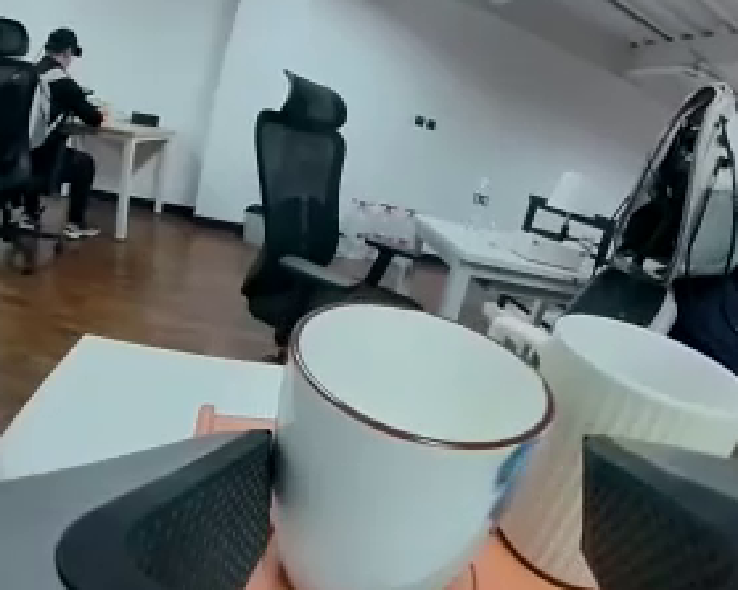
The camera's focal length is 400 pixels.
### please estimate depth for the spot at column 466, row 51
approximately 3.37 m

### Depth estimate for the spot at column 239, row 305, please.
approximately 2.25 m

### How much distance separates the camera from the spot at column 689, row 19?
approximately 2.46 m

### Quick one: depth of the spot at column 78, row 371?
approximately 0.30 m

